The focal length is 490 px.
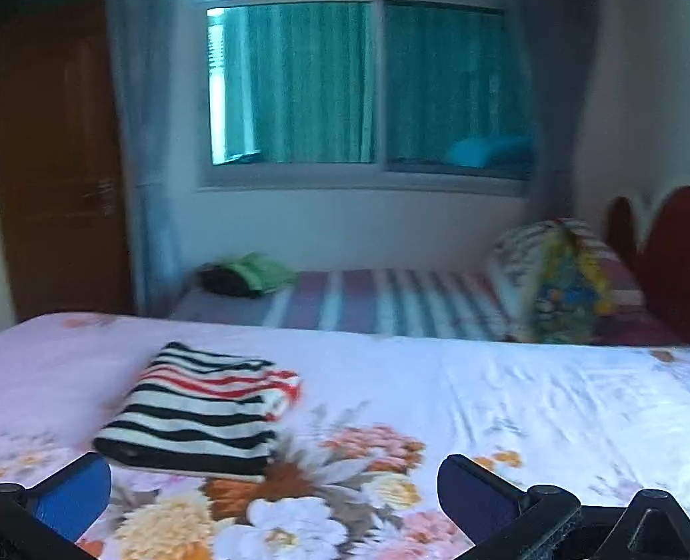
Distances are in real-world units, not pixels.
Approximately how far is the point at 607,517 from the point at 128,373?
79.0cm

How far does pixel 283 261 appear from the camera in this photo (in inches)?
93.15

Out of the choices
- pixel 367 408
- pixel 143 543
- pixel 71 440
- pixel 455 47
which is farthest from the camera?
pixel 455 47

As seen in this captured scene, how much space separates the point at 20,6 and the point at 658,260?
10.912 feet

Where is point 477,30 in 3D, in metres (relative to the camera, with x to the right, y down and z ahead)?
(0.693, -1.249, 2.192)

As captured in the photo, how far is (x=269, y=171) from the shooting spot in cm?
233.0

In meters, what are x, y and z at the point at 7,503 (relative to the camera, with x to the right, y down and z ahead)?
(-0.061, 0.040, 0.068)

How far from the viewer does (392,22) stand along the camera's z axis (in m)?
2.189

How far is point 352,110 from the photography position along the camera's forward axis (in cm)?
231.0

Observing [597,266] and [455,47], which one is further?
[455,47]

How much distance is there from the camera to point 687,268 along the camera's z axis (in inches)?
61.66

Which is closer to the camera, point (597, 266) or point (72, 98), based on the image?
point (597, 266)

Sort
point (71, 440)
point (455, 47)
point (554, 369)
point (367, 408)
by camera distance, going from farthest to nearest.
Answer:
point (455, 47), point (554, 369), point (367, 408), point (71, 440)

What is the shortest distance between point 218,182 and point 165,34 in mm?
784

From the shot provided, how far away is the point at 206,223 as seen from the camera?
2.322 meters

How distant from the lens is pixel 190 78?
2173 mm

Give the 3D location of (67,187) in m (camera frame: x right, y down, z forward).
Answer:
(-1.415, -0.522, 2.262)

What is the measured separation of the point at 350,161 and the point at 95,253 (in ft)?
4.549

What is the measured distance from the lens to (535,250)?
1878 millimetres

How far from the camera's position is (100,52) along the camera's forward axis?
2074 millimetres

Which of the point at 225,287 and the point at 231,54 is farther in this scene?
the point at 231,54

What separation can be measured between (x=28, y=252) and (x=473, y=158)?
241.6 cm

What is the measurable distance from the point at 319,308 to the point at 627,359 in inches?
47.43
